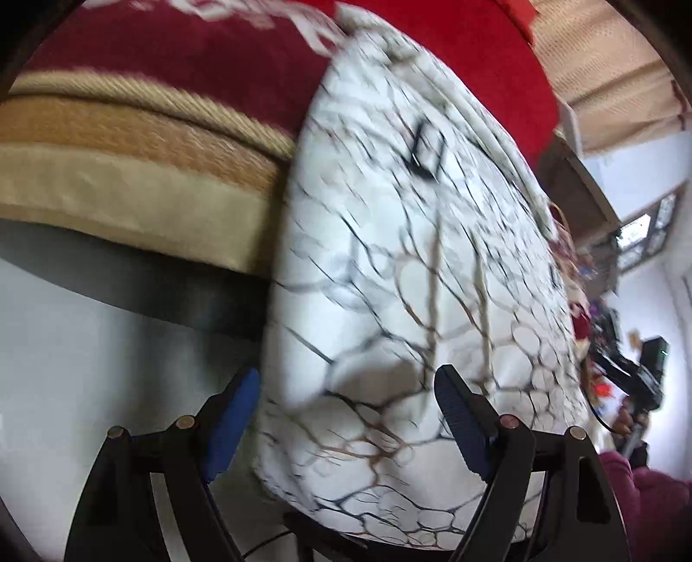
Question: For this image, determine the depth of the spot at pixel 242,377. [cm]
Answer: 9.6

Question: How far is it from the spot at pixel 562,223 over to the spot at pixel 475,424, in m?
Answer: 0.982

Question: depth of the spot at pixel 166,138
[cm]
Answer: 9.4

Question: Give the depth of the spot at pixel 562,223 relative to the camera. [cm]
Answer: 67.6

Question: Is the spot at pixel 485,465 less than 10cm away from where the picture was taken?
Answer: Yes.

